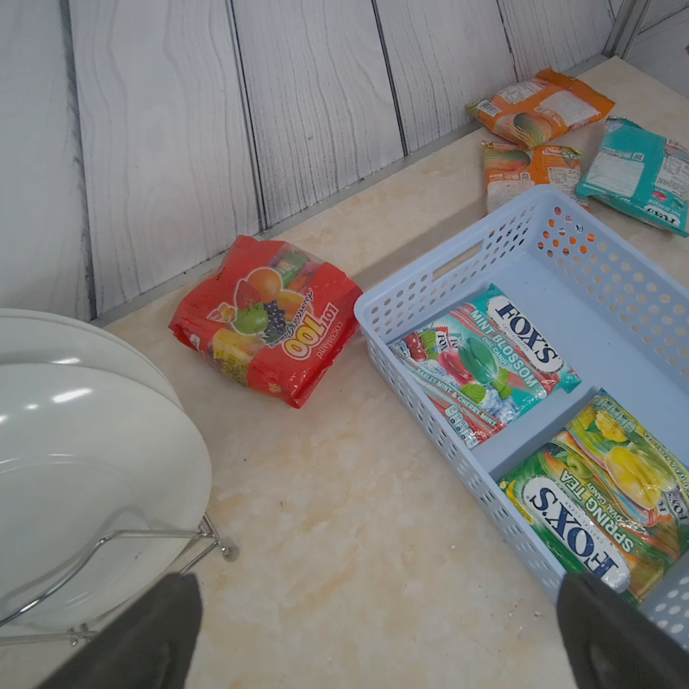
claw tip to the pale blue basket at column 667, row 335 distance	393 mm
